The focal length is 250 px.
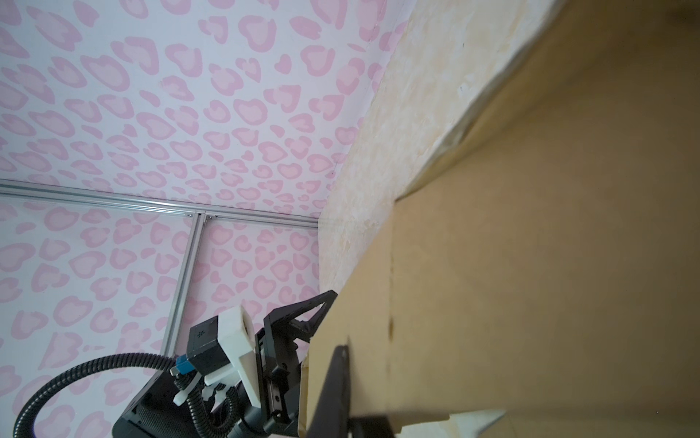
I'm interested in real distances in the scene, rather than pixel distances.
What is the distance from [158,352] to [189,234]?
1.049 ft

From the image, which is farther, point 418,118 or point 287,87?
point 287,87

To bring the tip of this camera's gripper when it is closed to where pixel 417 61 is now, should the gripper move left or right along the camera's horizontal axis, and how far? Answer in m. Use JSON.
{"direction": "right", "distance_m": 0.103}

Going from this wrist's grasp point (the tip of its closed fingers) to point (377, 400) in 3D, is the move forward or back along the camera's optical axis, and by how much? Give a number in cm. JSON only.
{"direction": "back", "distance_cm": 3.1}

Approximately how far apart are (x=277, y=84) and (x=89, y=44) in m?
0.323

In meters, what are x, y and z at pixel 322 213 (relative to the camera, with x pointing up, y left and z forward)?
(0.020, 0.086, 0.830)

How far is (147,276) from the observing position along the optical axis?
27.81 inches

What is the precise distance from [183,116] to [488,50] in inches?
23.93

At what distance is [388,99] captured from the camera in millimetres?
441

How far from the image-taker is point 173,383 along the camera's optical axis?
22.7 cm

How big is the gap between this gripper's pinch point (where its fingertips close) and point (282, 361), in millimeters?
187

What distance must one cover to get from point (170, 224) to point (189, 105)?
1.361 ft

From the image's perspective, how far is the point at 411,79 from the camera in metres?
0.371

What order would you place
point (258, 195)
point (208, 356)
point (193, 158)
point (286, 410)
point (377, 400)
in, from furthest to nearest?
point (258, 195) → point (193, 158) → point (286, 410) → point (208, 356) → point (377, 400)

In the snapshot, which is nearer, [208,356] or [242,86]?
[208,356]

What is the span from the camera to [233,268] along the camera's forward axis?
797 mm

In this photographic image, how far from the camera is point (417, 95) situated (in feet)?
1.160

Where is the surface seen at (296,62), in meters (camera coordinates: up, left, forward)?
(0.288, 0.101, 0.480)

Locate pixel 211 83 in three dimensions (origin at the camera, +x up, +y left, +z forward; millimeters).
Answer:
(263, 281, 504)

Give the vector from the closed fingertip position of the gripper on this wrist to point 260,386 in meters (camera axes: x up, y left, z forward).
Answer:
(-0.099, 0.083, 0.142)

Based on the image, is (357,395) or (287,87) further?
(287,87)

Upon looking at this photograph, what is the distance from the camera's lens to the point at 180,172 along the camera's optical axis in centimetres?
69.7

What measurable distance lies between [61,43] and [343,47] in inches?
19.69

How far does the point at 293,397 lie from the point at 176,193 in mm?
774

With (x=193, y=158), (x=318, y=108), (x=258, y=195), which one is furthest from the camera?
(x=258, y=195)

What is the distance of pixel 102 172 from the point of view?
0.675 m

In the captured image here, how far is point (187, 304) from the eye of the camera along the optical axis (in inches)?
27.95
